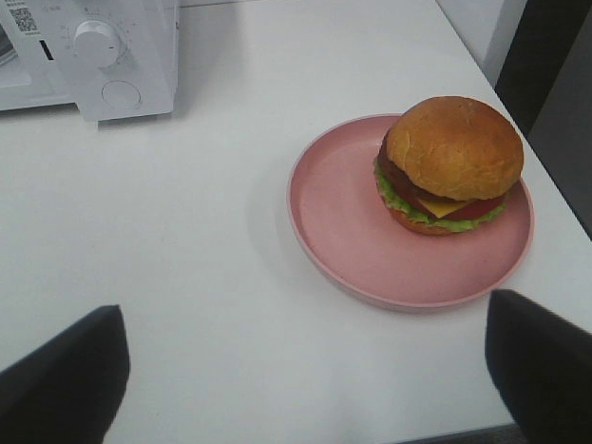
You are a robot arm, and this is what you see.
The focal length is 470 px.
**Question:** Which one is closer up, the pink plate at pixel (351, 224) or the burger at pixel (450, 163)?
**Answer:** Comparing the pink plate at pixel (351, 224) with the burger at pixel (450, 163), the nearer to the camera is the burger.

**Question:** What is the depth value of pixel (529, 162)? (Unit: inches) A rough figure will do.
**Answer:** Measured from the camera, pixel (529, 162) is 18 in away.

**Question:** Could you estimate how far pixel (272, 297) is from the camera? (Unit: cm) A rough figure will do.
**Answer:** From where the picture was taken, pixel (272, 297) is about 39 cm away.

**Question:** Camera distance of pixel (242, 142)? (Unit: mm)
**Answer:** Relative to the camera, pixel (242, 142) sits at a depth of 494 mm.

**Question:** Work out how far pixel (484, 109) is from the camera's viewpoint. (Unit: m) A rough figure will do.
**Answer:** The distance between the lens and pixel (484, 109) is 0.37 m.

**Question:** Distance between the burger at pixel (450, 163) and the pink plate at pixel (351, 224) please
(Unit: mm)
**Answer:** The burger at pixel (450, 163) and the pink plate at pixel (351, 224) are 106 mm apart.

